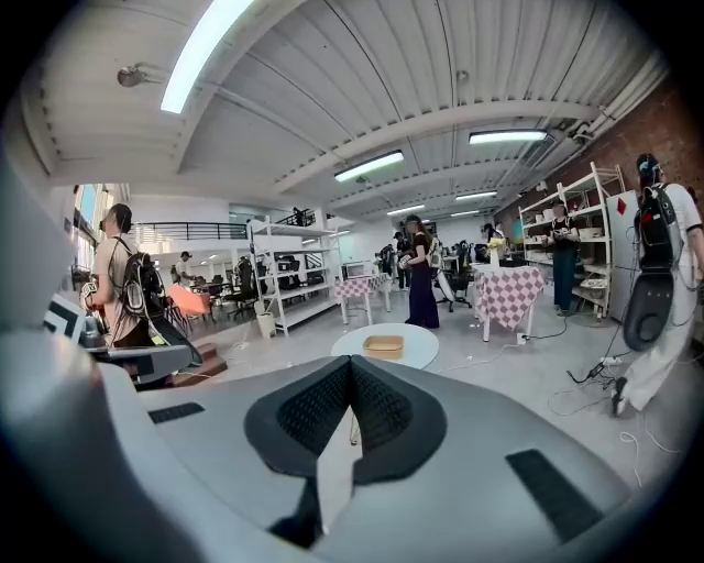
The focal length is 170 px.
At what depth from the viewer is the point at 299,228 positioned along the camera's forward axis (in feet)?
9.805

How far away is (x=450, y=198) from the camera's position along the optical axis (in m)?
4.562

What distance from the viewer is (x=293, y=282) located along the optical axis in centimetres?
374.3

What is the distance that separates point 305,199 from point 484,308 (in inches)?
162.07

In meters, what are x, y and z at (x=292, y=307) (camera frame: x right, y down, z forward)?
(-1.414, 0.588, 3.510)

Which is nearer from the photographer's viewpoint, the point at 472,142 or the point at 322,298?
the point at 472,142

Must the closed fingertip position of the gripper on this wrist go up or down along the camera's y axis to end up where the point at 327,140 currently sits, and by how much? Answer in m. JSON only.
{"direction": "up", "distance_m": 2.117}

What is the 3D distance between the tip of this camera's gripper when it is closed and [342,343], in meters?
0.751

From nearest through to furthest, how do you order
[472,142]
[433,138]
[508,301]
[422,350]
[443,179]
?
[422,350] < [508,301] < [472,142] < [433,138] < [443,179]

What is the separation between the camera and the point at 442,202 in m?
4.730

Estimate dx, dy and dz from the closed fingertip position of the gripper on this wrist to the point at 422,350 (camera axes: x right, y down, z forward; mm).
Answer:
(279, 230, 516)

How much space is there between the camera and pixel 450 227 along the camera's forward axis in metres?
5.286

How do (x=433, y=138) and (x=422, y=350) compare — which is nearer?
(x=422, y=350)

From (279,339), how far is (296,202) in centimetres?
298.8

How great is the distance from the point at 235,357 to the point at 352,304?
274.8cm

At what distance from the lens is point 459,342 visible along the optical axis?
1631mm

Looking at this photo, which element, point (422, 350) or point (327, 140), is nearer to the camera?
point (422, 350)

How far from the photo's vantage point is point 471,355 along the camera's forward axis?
1.352 metres

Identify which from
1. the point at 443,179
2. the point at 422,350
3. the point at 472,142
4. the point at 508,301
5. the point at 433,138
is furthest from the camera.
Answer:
the point at 443,179

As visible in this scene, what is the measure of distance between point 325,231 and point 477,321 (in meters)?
3.356

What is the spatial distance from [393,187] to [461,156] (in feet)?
5.566

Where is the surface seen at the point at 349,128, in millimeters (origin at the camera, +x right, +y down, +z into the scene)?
(-94, -2098, 1806)

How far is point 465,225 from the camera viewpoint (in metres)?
5.036

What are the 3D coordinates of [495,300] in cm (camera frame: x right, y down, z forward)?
(140.2, 20.1, 138.0)

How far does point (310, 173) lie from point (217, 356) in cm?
312.1

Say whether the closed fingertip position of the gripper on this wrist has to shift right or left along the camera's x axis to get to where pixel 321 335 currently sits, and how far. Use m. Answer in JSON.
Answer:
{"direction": "left", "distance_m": 0.511}

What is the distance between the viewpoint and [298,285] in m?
3.826
